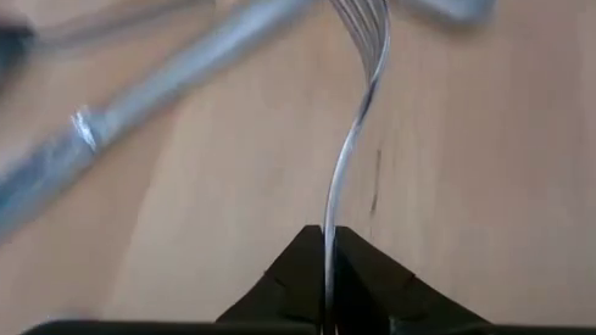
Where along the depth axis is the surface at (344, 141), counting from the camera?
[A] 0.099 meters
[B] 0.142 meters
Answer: [B] 0.142 meters
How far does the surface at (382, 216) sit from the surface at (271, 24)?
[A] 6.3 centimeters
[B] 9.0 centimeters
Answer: [B] 9.0 centimeters
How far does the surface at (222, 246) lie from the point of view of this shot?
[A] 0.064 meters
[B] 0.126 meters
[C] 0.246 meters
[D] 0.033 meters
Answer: [B] 0.126 meters
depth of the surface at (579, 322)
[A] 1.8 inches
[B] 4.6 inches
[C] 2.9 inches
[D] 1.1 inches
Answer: [B] 4.6 inches
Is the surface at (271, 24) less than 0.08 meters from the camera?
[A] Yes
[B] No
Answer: [B] No
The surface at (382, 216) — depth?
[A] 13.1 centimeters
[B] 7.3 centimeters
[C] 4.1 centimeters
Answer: [A] 13.1 centimeters
